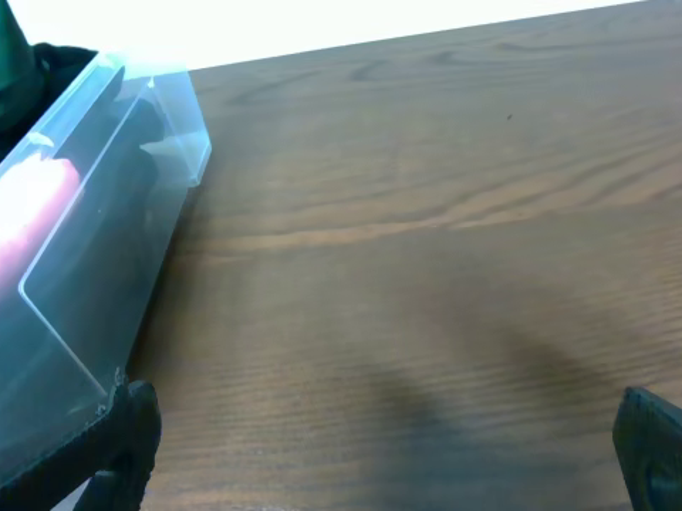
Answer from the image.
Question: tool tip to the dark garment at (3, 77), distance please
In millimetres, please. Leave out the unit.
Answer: 313

